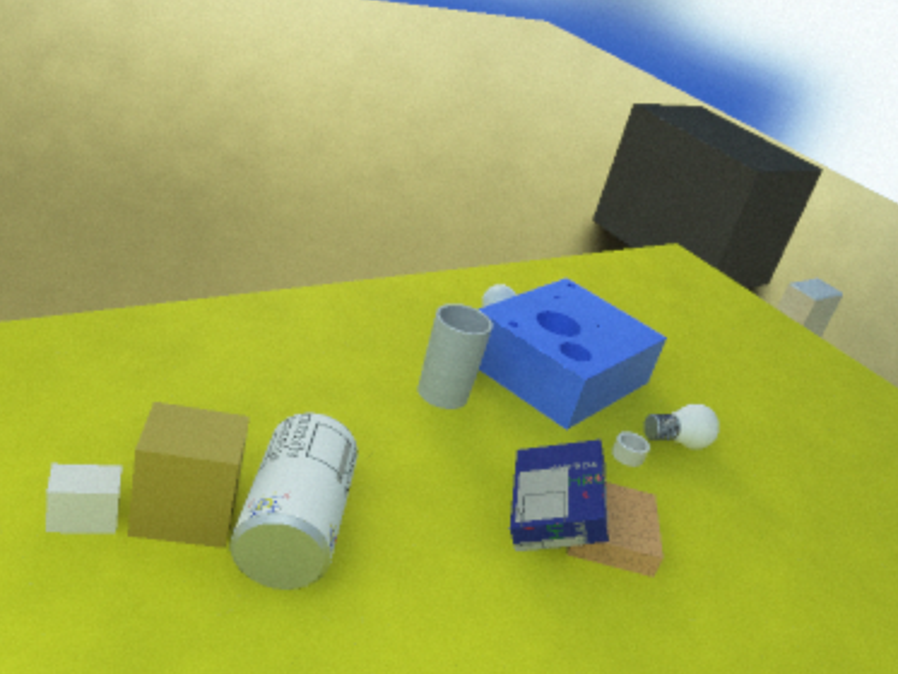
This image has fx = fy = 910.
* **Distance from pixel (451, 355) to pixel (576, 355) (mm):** 148 millimeters
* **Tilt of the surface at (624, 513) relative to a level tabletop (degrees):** 0°
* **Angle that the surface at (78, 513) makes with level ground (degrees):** 90°
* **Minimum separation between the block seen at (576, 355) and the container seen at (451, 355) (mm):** 40 millimeters
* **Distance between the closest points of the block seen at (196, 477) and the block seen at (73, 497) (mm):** 8 millimeters
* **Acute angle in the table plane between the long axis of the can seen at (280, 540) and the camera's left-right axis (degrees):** 86°
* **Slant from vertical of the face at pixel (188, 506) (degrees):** 0°
